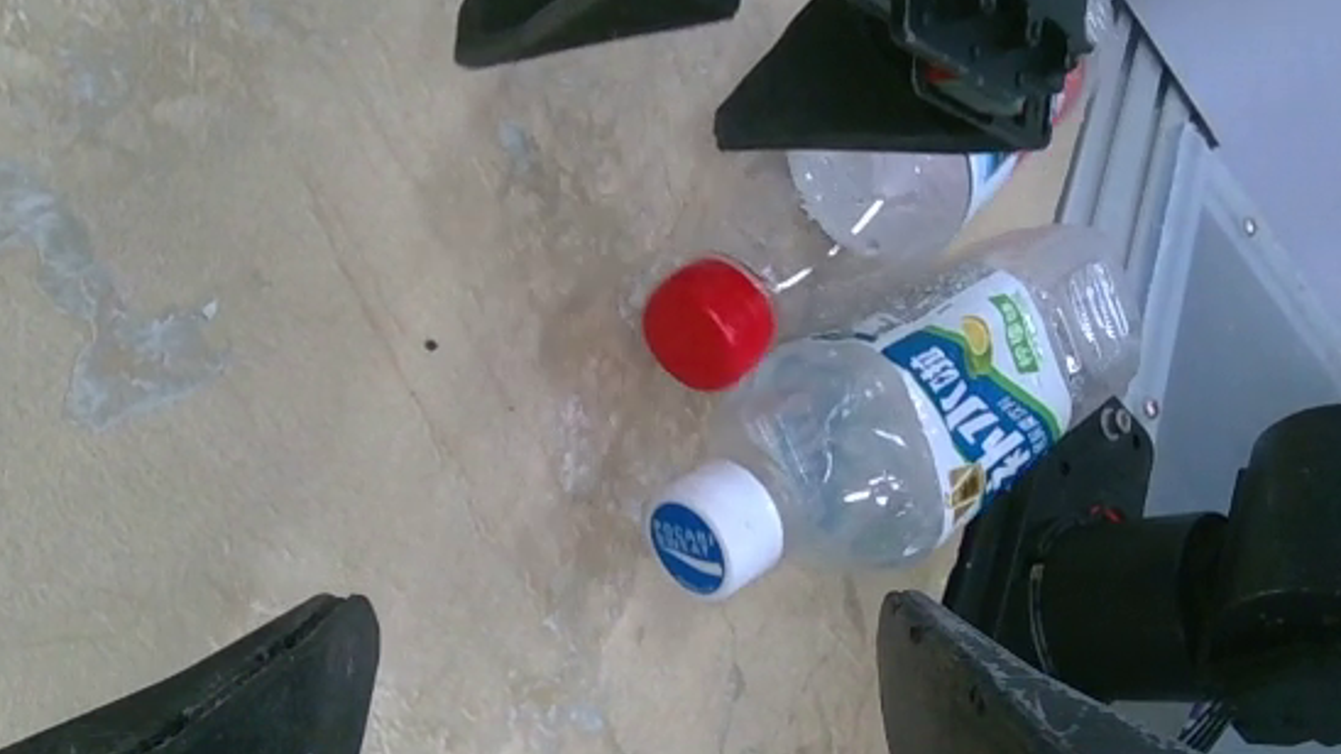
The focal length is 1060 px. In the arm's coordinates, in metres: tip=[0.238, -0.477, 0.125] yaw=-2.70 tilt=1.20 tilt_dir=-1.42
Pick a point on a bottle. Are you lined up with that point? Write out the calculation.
Bottle: pixel (879, 429)
Where the gripper would land if lowered vertically: (341, 651)
Offset right in the image ≈ 0.115 m
Offset up in the image ≈ 0.059 m
Image right, in the arm's axes = (cos(yaw), sin(yaw)) = (cos(-2.70), sin(-2.70)) = (-0.904, -0.427)
Image up, in the arm's axes = (-sin(yaw), cos(yaw)) = (0.427, -0.904)
Move = offset right * image right + offset up * image up = 0.115 * (-0.904, -0.427) + 0.059 * (0.427, -0.904) = (-0.079, -0.102) m
Target = tip + move = (0.238, -0.477) + (-0.079, -0.102) = (0.159, -0.579) m
Distance to move = sqrt((-0.079)^2 + (-0.102)^2) = 0.129 m
Lined up (within 0.02 m)? 0.129 >= 0.02, so no
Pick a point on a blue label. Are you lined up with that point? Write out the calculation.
Blue label: pixel (686, 542)
Where the gripper would land if lowered vertically: (341, 651)
Offset right in the image ≈ 0.071 m
Offset up in the image ≈ 0.028 m
Image right, in the arm's axes = (cos(yaw), sin(yaw)) = (cos(-2.70), sin(-2.70)) = (-0.904, -0.427)
Image up, in the arm's axes = (-sin(yaw), cos(yaw)) = (0.427, -0.904)
Move = offset right * image right + offset up * image up = 0.071 * (-0.904, -0.427) + 0.028 * (0.427, -0.904) = (-0.052, -0.056) m
Target = tip + move = (0.238, -0.477) + (-0.052, -0.056) = (0.186, -0.533) m
Distance to move = sqrt((-0.052)^2 + (-0.056)^2) = 0.076 m
Lined up (within 0.02 m)? 0.076 >= 0.02, so no
